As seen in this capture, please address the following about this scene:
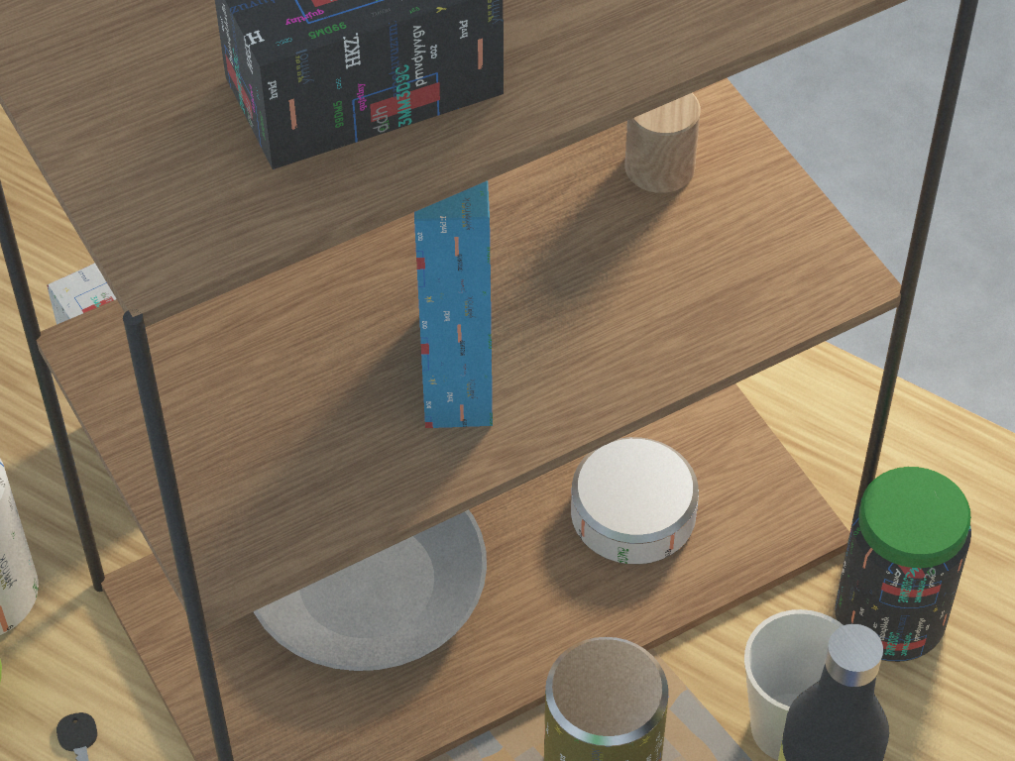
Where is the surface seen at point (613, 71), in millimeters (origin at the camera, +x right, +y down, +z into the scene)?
(50, -147, 1148)

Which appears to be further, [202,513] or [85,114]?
[202,513]

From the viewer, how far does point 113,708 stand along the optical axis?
61.62 inches

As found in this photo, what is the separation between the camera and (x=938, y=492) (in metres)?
1.506

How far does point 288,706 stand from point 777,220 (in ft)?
1.456

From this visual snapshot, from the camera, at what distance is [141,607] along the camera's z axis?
1.598 meters

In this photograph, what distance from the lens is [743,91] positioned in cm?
297.0

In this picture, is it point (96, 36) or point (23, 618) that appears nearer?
point (96, 36)

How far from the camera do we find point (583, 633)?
1.585 m

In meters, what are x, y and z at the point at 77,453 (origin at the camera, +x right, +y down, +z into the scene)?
(-0.300, 0.051, 1.683)

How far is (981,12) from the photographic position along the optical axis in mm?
3049

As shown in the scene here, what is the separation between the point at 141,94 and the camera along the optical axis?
1140mm

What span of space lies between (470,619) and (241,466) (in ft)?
0.989

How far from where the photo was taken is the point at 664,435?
1.678 m

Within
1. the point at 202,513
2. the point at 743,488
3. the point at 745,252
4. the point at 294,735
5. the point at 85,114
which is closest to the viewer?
the point at 85,114

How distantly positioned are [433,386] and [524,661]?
313 mm

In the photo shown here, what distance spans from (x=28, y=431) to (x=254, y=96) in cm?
66.3

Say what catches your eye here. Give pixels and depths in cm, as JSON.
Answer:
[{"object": "can", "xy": [634, 500], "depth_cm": 160.5}]
